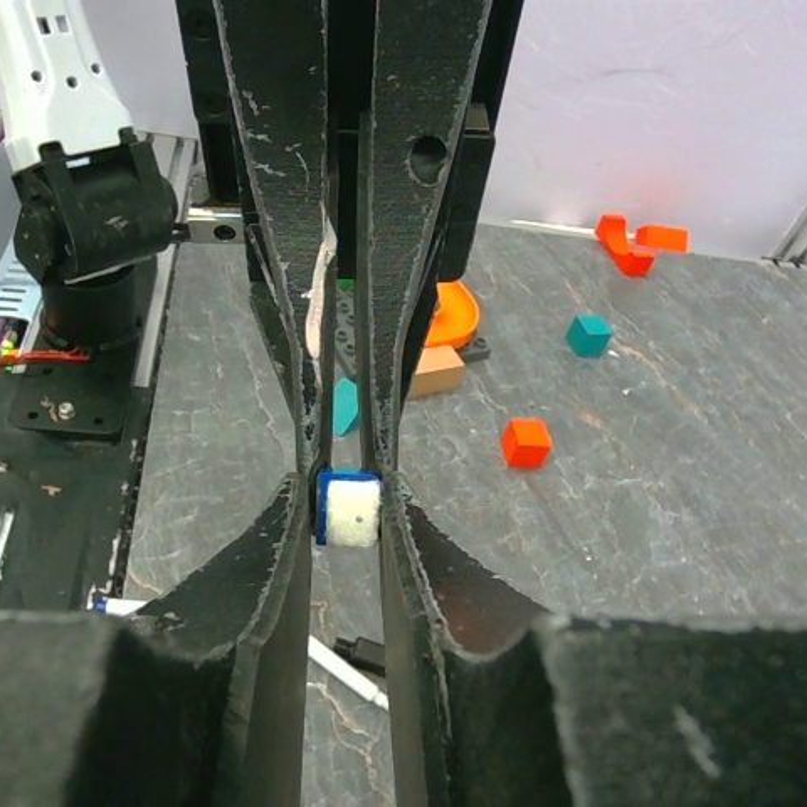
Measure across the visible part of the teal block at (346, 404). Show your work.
Real size ≈ 1.2 cm
Edges: (346, 379), (346, 434)
Size in the image = 434 - 379 = 55 px
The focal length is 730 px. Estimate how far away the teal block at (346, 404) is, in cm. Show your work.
Depth = focal length * real size / size in the image = 730 * 1.2 / 55 = 15.9 cm
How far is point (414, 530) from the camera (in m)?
0.11
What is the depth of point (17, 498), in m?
0.42
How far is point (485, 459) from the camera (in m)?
0.52
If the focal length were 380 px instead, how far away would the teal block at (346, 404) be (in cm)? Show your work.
Depth = focal length * real size / size in the image = 380 * 1.2 / 55 = 8.3 cm
